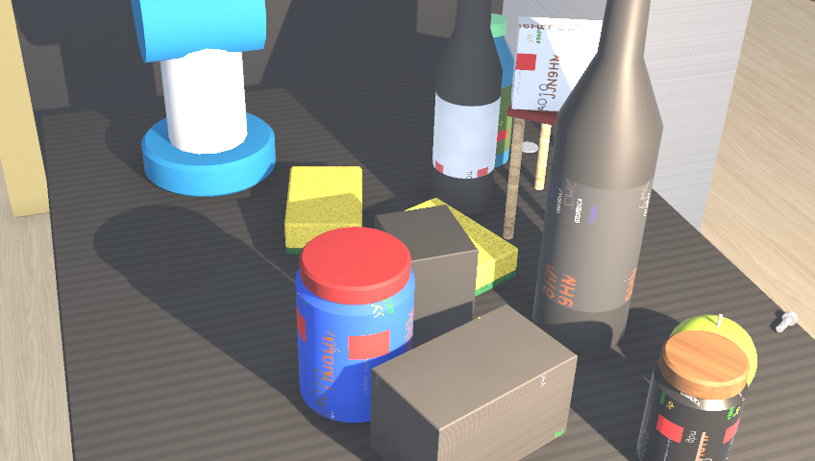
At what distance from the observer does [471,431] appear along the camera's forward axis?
63.2cm

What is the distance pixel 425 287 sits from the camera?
0.73m

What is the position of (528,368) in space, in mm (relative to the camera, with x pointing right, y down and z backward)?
(80, 92, -659)

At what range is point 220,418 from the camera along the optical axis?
0.71m

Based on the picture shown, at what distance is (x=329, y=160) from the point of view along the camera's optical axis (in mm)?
1036

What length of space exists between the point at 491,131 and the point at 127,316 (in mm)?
363

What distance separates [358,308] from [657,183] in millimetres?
1497

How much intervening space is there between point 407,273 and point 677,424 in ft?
0.66

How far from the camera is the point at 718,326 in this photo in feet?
2.36

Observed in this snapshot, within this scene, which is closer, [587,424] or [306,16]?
[587,424]

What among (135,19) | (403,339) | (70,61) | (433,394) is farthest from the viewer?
(70,61)

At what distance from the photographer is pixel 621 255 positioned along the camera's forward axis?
741 millimetres

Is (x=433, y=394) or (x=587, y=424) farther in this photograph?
(x=587, y=424)

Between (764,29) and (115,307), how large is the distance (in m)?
2.99

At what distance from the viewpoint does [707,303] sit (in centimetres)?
84.6

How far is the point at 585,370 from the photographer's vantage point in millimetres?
769

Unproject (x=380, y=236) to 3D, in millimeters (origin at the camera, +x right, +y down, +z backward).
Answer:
(-19, 4, -697)
